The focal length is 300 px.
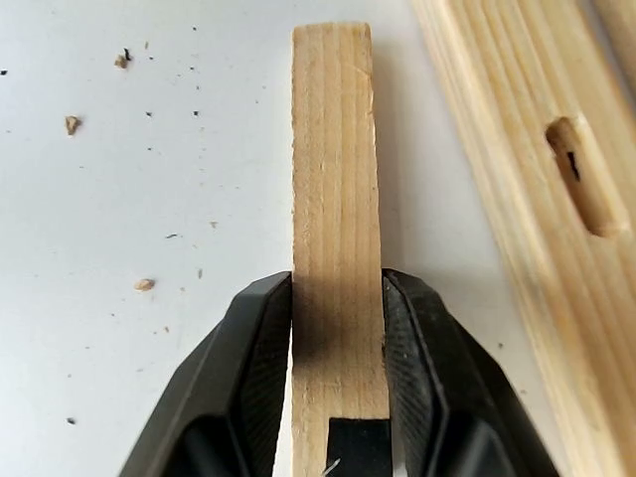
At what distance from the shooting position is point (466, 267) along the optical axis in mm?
106

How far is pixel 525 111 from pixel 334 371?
95mm

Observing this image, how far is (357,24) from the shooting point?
104mm

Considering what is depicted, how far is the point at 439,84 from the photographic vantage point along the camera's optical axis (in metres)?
0.116

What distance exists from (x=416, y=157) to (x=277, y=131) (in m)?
0.055

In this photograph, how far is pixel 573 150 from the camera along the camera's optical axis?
9.1 cm

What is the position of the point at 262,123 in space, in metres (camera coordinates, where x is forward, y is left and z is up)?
(0.119, 0.026, 0.053)

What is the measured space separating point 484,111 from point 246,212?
8.6 cm

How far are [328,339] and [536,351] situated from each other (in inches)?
2.69

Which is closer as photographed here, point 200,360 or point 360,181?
point 200,360

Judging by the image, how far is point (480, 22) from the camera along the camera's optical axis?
0.313 ft

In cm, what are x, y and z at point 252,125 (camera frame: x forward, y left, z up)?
(11.9, 3.0, 5.2)

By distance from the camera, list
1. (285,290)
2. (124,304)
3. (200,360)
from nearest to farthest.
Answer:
(200,360)
(285,290)
(124,304)

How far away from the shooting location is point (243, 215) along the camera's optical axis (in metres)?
0.114

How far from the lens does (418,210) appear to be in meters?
0.111

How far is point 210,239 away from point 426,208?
0.266 feet

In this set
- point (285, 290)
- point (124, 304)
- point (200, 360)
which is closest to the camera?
point (200, 360)

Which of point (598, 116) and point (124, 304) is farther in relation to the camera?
point (124, 304)

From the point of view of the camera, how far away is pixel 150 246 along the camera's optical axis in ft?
0.367

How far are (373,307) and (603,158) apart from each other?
7.8 cm

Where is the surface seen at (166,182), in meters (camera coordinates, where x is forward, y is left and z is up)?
(0.116, 0.062, 0.029)

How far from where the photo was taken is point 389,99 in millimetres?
118

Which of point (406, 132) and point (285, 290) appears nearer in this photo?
point (285, 290)
